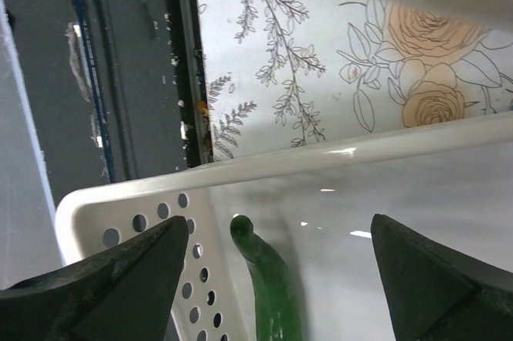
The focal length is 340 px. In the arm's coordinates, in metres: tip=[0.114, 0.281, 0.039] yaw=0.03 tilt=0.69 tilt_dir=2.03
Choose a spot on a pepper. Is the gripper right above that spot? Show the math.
Pepper: at (278, 325)
Where the gripper would land: (299, 200)
Offset right in the image ≈ -0.007 m
Offset up in the image ≈ -0.068 m
Image right, in the arm's axes = (cos(yaw), sin(yaw)) = (cos(0.03), sin(0.03)) = (1.000, 0.030)
Image up, in the arm's axes = (-sin(yaw), cos(yaw)) = (-0.030, 1.000)
Move = offset right × image right + offset up × image up = -0.007 × (1.000, 0.030) + (-0.068) × (-0.030, 1.000) = (-0.005, -0.068) m
Target = tip + move = (0.114, 0.281) + (-0.005, -0.068) = (0.109, 0.213) m
Length of the move = √((-0.005)² + (-0.068)²) = 0.068 m
Lined up (within 0.02 m)? 0.068 ≥ 0.02, so no
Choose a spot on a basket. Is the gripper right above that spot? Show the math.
Basket: at (310, 190)
Where the gripper would land: (299, 200)
Offset right in the image ≈ 0.005 m
Offset up in the image ≈ 0.005 m
Image right, in the arm's axes = (cos(yaw), sin(yaw)) = (cos(0.03), sin(0.03)) = (1.000, 0.030)
Image up, in the arm's axes = (-sin(yaw), cos(yaw)) = (-0.030, 1.000)
Move = offset right × image right + offset up × image up = 0.005 × (1.000, 0.030) + 0.005 × (-0.030, 1.000) = (0.005, 0.005) m
Target = tip + move = (0.114, 0.281) + (0.005, 0.005) = (0.119, 0.286) m
Length of the move = √(0.005² + 0.005²) = 0.007 m
Lined up (within 0.02 m)? 0.007 < 0.02, so yes
